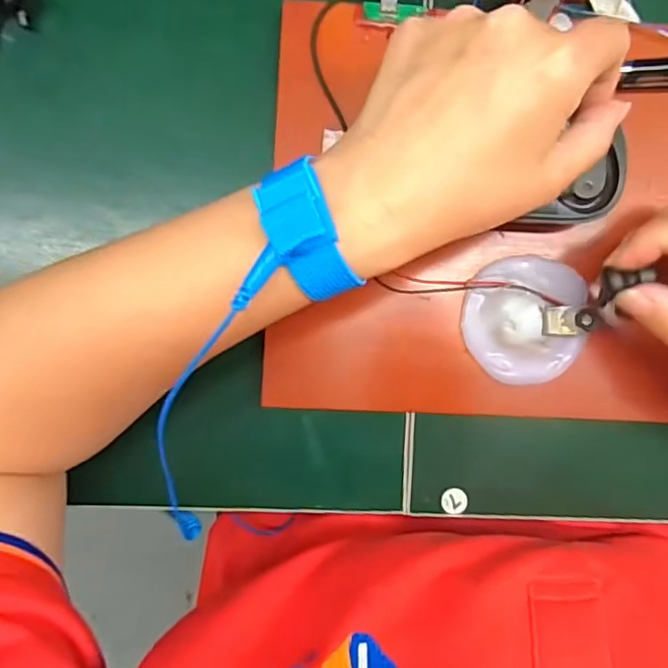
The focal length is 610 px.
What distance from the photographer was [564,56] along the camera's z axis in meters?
0.191

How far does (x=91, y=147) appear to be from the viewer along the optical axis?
1.066 ft

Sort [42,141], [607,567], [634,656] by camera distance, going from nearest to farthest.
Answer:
1. [634,656]
2. [607,567]
3. [42,141]

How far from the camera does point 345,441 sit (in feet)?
1.046

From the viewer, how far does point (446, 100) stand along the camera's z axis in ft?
0.670

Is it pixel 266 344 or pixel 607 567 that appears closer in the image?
pixel 607 567

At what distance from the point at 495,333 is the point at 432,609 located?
0.400 ft

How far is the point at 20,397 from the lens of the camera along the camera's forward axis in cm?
24.8

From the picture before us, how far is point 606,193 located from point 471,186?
89 mm

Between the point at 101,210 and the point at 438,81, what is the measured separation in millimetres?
195

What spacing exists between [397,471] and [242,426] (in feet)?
0.266

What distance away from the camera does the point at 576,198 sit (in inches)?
10.28

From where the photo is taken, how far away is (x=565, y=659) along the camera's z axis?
223 millimetres

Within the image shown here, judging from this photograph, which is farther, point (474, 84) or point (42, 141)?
point (42, 141)

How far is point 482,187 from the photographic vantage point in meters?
0.215

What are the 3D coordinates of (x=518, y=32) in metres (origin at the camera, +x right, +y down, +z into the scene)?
(0.063, -0.103, 0.193)

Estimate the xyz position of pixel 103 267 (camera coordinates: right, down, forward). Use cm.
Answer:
(-8.7, -2.7, 24.9)

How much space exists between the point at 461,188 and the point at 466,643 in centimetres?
16.6

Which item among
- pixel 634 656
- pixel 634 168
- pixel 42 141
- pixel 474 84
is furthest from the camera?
pixel 42 141

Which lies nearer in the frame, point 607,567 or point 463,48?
point 463,48

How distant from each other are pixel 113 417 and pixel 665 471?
27.5 centimetres

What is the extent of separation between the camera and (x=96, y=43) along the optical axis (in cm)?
32.3

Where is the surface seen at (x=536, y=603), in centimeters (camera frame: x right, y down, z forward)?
(8.0, 10.5, 23.7)
